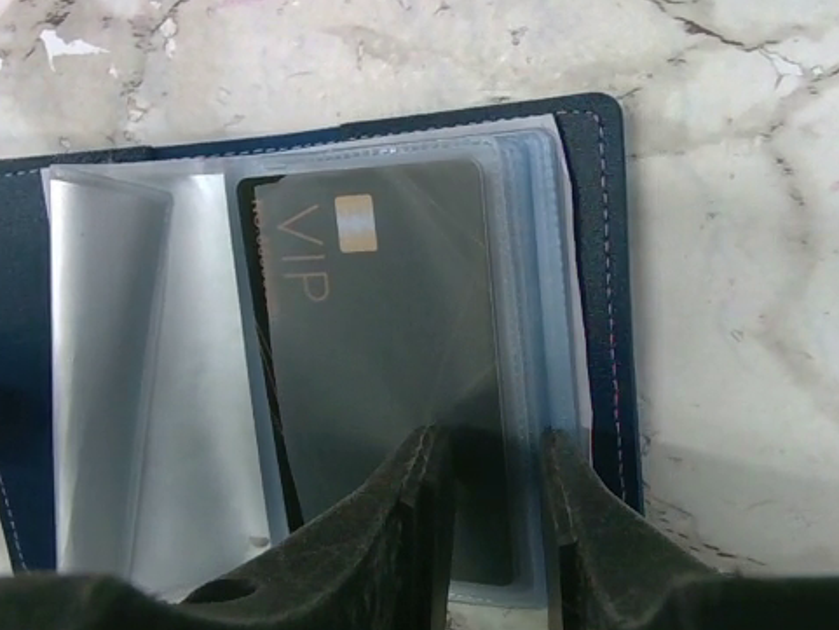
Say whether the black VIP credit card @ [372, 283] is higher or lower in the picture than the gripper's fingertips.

Higher.

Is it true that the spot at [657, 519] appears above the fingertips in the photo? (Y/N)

N.

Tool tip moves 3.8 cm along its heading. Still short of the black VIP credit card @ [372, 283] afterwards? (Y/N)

N.

